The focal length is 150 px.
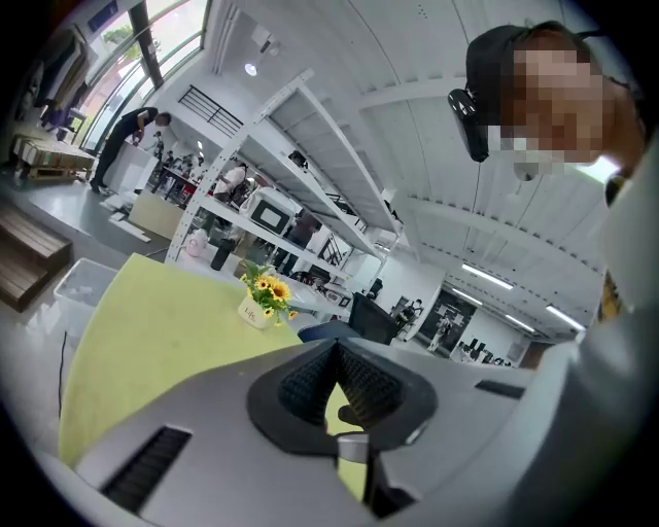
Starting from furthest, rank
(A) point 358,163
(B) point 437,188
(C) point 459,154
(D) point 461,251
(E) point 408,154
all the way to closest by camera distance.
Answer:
(D) point 461,251 → (B) point 437,188 → (E) point 408,154 → (C) point 459,154 → (A) point 358,163

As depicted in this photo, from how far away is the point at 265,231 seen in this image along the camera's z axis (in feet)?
2.856

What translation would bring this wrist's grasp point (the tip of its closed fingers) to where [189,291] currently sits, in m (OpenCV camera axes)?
(-0.483, 0.036, 0.297)

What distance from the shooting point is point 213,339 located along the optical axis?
0.322m

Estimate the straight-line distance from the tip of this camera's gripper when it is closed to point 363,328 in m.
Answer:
1.211

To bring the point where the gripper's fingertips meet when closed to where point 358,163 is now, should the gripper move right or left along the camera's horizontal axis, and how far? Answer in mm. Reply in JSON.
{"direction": "right", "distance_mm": 200}

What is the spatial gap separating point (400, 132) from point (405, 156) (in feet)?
1.356

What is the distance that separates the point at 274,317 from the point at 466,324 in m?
6.802

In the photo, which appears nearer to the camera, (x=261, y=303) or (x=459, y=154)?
(x=261, y=303)

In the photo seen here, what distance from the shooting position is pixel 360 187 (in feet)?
4.743

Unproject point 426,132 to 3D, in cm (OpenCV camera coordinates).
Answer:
(109.7, -155.8, 132.3)

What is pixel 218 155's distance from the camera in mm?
544

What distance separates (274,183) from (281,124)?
1.767 ft

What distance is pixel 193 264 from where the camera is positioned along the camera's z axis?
71.8cm

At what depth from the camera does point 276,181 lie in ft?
4.249

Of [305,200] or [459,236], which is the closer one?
[305,200]

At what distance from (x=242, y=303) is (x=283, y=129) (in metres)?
1.475

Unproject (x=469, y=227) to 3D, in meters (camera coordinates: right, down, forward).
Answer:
(2.511, -0.688, 2.296)

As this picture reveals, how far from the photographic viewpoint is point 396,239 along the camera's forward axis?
2.021 m

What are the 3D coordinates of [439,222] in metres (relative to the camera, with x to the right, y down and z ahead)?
(2.209, -0.882, 2.817)

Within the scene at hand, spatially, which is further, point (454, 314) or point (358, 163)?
point (454, 314)

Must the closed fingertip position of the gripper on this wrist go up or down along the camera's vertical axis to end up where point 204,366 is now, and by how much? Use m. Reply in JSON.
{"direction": "down", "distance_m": 0.162}

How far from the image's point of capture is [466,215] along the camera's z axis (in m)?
2.007

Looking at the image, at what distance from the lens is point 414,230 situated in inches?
142.27

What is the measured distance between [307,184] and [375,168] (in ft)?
5.750

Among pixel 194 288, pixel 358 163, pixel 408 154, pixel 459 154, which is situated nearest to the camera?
pixel 194 288

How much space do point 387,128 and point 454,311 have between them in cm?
605.5
